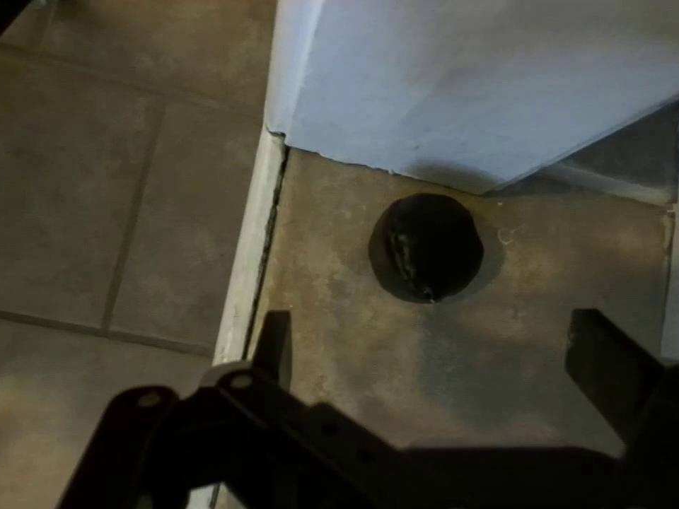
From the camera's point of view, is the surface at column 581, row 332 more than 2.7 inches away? Yep.
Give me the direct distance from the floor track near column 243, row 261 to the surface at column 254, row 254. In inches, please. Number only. 0.3
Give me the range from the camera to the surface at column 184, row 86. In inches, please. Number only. 25.3
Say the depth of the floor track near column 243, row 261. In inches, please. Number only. 11.4
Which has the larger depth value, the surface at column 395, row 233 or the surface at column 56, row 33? surface at column 56, row 33
